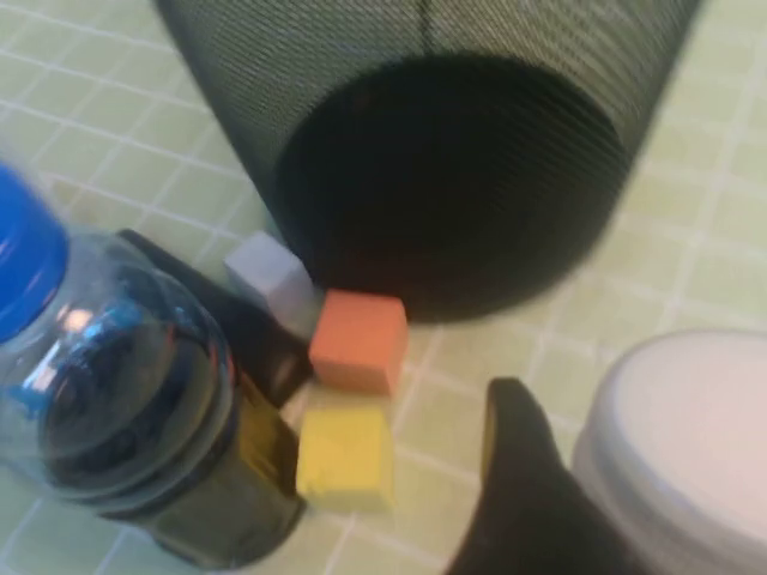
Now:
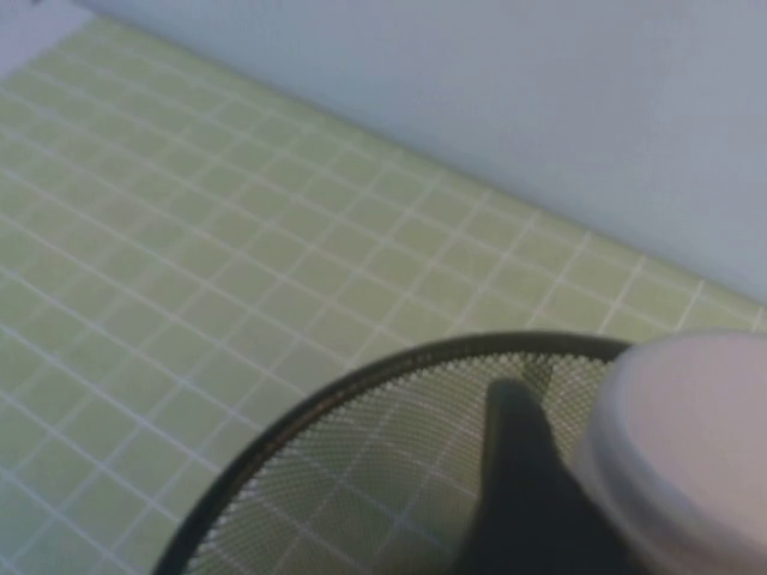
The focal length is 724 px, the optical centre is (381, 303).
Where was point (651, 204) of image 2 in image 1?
out of view
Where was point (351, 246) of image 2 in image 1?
out of view
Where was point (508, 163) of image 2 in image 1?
out of view
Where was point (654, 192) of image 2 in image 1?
out of view
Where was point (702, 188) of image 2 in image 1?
out of view
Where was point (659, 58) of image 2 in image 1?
out of view
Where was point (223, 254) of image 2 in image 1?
out of view
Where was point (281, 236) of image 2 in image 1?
out of view
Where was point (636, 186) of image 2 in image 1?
out of view
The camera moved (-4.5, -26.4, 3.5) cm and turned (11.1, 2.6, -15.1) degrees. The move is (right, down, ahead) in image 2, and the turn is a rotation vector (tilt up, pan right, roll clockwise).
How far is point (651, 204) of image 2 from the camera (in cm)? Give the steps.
Match in image 1: out of view, so can't triangulate
Depth by eye ≈ 57.0 cm
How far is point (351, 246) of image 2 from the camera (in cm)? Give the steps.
Match in image 1: out of view, so can't triangulate
Depth by eye ≈ 71.8 cm
